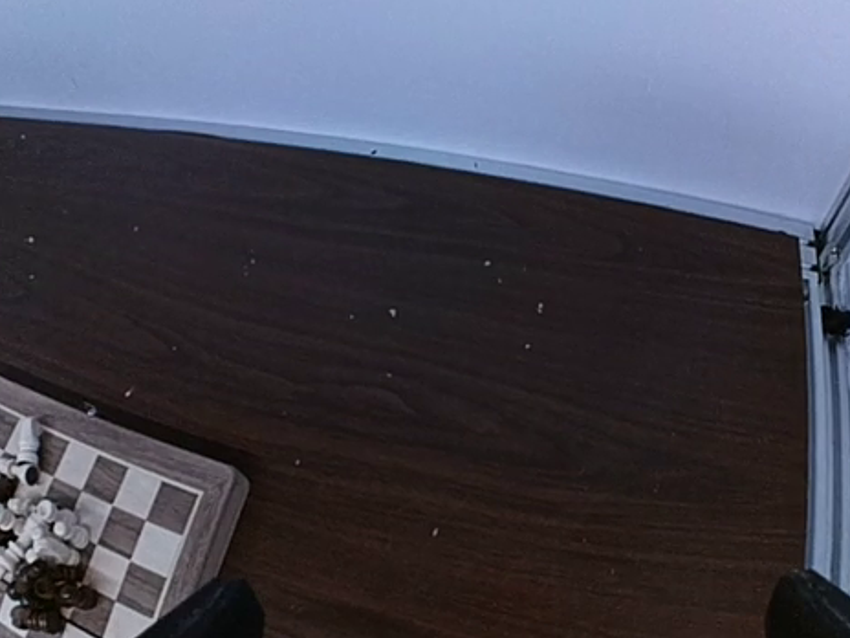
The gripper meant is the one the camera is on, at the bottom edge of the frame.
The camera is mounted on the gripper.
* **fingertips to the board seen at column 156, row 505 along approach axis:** 20 cm
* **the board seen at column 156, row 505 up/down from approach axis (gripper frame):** 18 cm down
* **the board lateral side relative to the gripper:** Left
